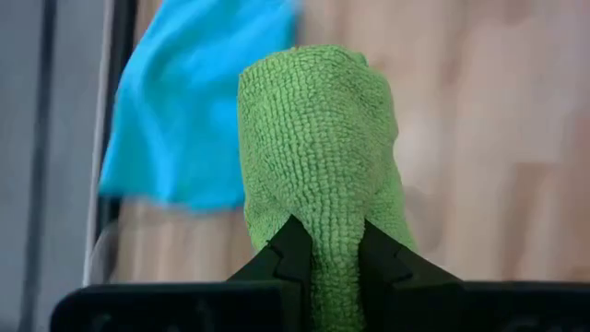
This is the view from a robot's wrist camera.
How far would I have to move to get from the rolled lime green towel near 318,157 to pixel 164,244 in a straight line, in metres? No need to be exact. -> 0.31
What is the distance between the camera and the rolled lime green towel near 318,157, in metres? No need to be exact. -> 0.08
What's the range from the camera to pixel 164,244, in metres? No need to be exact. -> 0.34
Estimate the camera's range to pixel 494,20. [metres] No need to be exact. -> 0.28
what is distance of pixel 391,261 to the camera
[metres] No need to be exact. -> 0.07
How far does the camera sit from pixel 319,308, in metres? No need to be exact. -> 0.08
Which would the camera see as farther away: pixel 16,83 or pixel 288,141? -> pixel 16,83
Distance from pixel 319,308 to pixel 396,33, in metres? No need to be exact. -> 0.29
